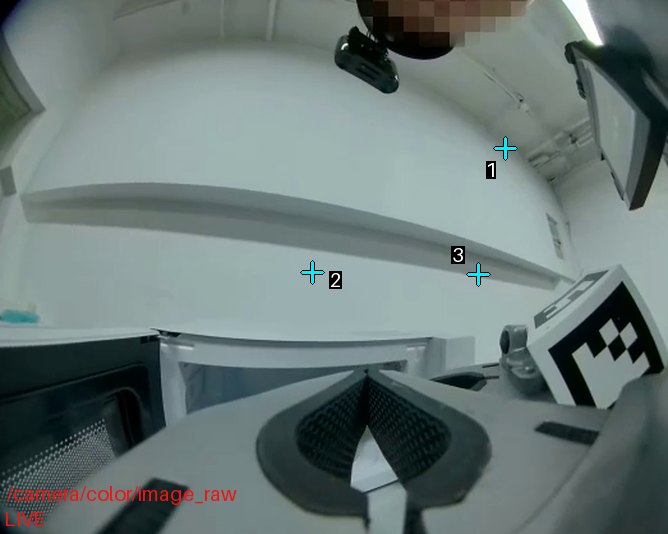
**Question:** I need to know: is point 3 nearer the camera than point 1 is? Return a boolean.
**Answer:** true

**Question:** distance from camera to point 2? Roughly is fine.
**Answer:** approx. 824 mm

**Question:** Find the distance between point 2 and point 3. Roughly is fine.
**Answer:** approx. 1041 mm

